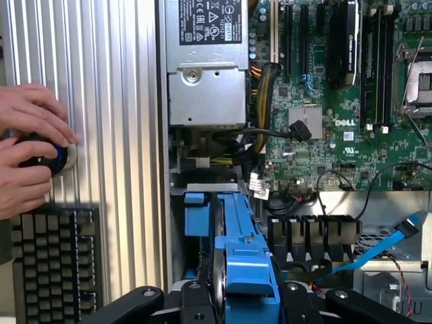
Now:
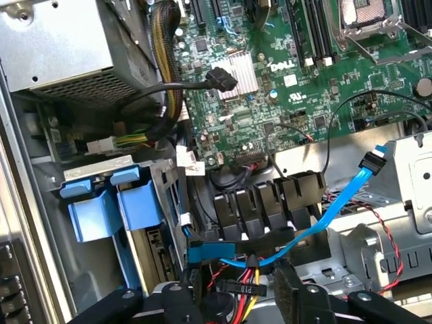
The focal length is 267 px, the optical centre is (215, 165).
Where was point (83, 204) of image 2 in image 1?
[193, 210]
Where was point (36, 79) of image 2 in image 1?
[190, 120]
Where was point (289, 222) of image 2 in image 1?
[326, 253]
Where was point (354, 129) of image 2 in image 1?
[391, 188]
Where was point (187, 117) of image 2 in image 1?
[264, 151]
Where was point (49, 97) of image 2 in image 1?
[186, 127]
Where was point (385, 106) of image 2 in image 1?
[423, 176]
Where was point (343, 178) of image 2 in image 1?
[371, 224]
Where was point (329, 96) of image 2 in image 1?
[377, 156]
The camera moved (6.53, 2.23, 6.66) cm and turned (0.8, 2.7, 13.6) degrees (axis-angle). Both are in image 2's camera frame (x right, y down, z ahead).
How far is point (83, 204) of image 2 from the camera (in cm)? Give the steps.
Match in image 1: (193, 210)
Lens distortion: small
Corrected for the turn = (193, 210) rotated by (-0.8, -2.7, -13.6) degrees = (192, 219)
Shift in x = 192 − 83 = 109 px
Pixels from centre = 192 − 215 = -23 px
Depth = (focal length × move right − pixels from centre × move ahead) ÷ shift = (267 × 6.53 − (-23) × 6.66) ÷ 109 = (1743.51 − (-153.18)) ÷ 109 = 1896.69 ÷ 109 = 17.4 cm
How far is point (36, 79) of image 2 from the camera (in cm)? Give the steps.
Match in image 1: (190, 120)
Lens distortion: small
Corrected for the turn = (190, 120) rotated by (-0.8, -2.7, -13.6) degrees = (168, 132)
Shift in x = 168 − 36 = 132 px
Pixels from centre = 168 − 215 = -47 px
Depth = (focal length × move right − pixels from centre × move ahead) ÷ shift = (267 × 6.53 − (-47) × 6.66) ÷ 132 = (1743.51 − (-313.02)) ÷ 132 = 2056.53 ÷ 132 = 15.6 cm
